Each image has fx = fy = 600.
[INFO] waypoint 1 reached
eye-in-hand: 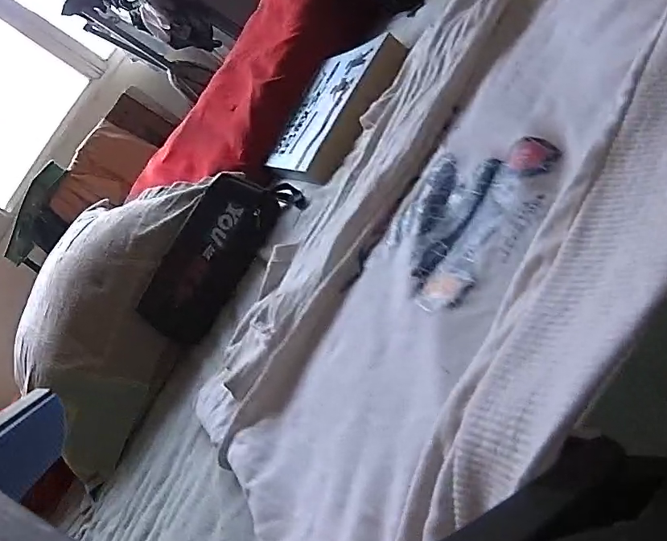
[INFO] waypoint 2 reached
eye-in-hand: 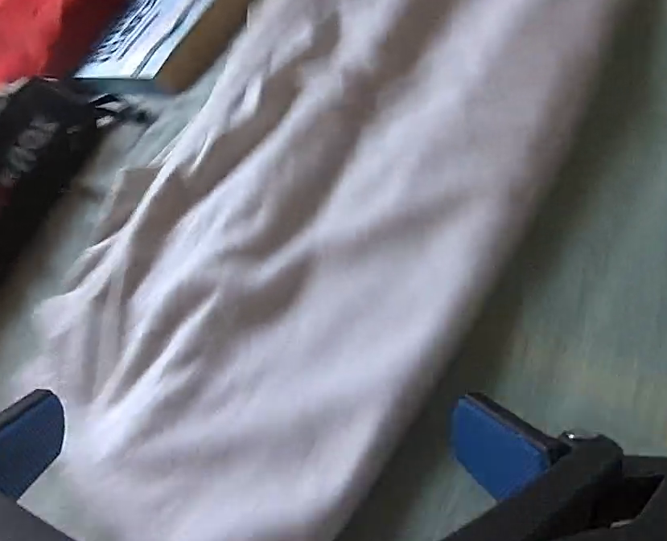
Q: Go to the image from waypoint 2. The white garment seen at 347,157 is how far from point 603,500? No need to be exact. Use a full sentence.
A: Measured in 3D, the distance from point 603,500 to the white garment seen at 347,157 is 20 centimetres.
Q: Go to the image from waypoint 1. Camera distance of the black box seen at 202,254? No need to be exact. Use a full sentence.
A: The black box seen at 202,254 has a depth from the camera of 70 centimetres.
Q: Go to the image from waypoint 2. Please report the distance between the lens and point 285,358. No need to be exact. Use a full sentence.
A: The estimated depth of point 285,358 from the camera is 21 centimetres.
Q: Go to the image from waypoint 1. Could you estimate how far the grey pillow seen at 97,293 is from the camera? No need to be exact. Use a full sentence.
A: Looking through the camera, the grey pillow seen at 97,293 is about 75 centimetres away.
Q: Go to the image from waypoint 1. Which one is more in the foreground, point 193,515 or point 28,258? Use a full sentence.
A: Of point 193,515 and point 28,258, the lower depth value goes to point 193,515.
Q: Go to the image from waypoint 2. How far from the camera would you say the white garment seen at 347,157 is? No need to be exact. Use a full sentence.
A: The estimated depth of the white garment seen at 347,157 from the camera is 26 centimetres.
